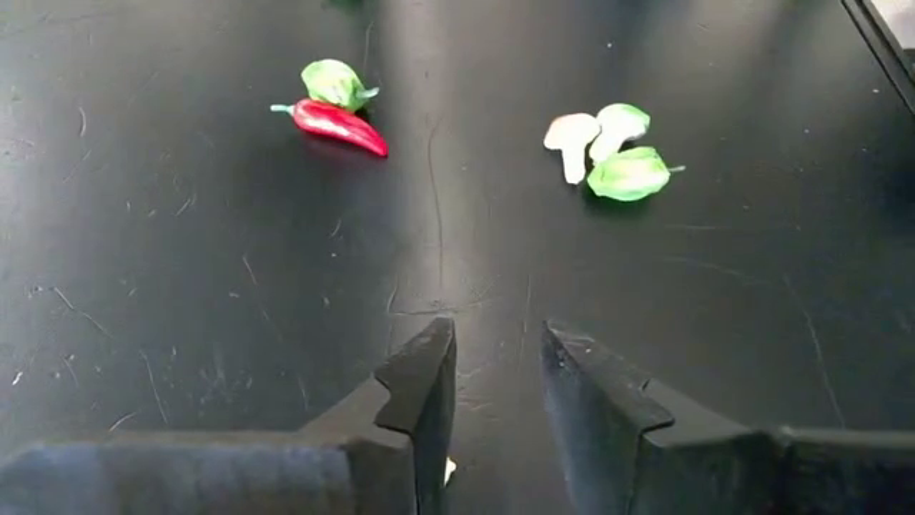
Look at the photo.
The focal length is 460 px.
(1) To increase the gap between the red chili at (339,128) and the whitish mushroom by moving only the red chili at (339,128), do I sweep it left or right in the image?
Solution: left
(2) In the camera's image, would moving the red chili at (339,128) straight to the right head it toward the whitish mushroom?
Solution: yes
